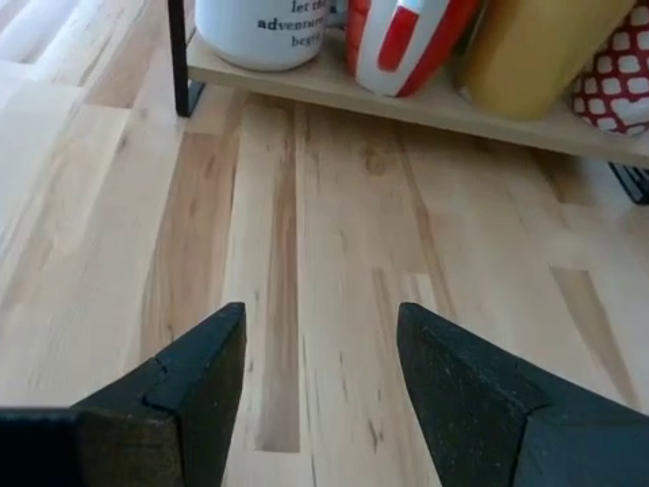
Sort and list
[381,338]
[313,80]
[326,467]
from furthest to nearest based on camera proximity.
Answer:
[313,80], [381,338], [326,467]

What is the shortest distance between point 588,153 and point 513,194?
0.065 m

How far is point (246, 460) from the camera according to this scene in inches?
7.77

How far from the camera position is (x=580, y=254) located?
343 millimetres

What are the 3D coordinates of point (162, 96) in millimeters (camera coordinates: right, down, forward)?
(-136, -123, 358)

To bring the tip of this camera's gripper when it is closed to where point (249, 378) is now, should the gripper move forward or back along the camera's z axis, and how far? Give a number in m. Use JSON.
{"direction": "forward", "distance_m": 0.113}

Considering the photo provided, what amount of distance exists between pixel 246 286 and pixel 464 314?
0.137m

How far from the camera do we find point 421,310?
102 mm

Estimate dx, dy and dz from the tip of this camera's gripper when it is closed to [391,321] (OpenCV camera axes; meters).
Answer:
(0.038, 0.026, 0.156)

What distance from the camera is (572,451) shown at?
5.4 cm

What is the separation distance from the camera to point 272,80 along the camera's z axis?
0.325m

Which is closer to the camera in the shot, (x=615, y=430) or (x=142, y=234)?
(x=615, y=430)

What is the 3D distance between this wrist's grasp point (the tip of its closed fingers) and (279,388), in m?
0.128

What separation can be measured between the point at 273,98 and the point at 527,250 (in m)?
0.243

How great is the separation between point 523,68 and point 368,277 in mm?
196

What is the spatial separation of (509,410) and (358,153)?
31.4 centimetres

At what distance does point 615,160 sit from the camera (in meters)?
0.370

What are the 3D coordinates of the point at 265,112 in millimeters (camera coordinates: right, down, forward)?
(-51, -112, 372)

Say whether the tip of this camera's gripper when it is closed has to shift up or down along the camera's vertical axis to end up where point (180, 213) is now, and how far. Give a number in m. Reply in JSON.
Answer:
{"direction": "up", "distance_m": 0.040}

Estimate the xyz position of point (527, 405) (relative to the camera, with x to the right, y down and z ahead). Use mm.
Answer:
(28, 22, 63)

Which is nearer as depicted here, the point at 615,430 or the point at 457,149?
the point at 615,430

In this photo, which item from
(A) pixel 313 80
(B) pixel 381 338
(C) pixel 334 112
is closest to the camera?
(B) pixel 381 338

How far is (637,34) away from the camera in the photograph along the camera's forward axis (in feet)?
1.076

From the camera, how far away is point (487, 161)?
396mm

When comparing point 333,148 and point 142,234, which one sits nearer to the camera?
point 142,234

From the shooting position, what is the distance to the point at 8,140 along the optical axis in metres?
0.287

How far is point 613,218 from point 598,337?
13.5 cm
